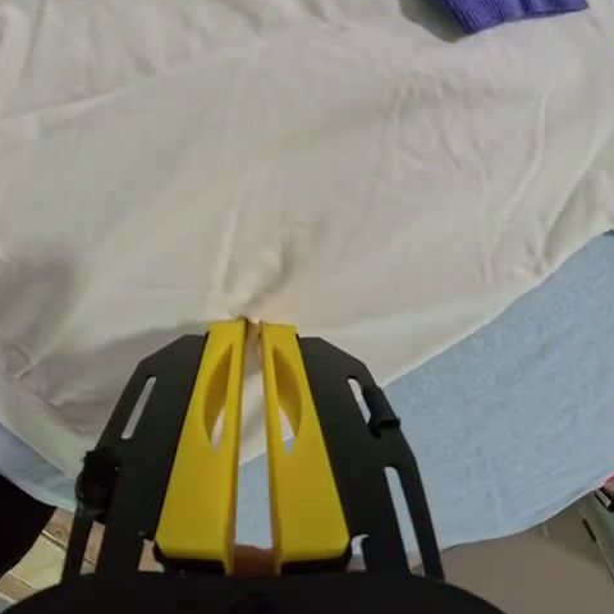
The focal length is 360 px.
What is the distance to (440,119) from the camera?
15.9 cm

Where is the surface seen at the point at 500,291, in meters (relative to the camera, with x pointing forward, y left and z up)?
(0.193, -0.112, 0.011)

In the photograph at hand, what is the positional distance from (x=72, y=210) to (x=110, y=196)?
0.025 meters

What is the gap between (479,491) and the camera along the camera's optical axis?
274mm

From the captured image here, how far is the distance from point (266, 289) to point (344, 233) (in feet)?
0.165

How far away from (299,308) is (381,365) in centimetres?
6.1

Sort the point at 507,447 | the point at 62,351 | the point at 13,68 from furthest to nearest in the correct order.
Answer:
the point at 507,447, the point at 62,351, the point at 13,68

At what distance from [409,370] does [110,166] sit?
0.202 metres

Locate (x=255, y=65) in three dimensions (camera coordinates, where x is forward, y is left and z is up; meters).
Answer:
(0.143, 0.020, 0.111)

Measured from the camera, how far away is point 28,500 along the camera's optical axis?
29.4cm

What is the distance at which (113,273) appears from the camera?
178 mm

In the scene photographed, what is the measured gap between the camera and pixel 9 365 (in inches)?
7.59

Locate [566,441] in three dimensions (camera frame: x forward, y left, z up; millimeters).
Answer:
(257, -232, -109)

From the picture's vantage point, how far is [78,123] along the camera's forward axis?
144 millimetres

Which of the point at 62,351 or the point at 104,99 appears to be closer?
the point at 104,99

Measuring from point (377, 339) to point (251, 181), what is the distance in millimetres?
110

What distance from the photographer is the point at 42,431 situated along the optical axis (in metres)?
0.225

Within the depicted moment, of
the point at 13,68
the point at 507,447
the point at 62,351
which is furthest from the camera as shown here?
the point at 507,447

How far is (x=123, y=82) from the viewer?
5.52 inches

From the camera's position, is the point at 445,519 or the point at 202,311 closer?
the point at 202,311

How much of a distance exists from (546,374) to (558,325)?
3.8 centimetres

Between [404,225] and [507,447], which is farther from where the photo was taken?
[507,447]

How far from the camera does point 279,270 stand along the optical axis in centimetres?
18.7
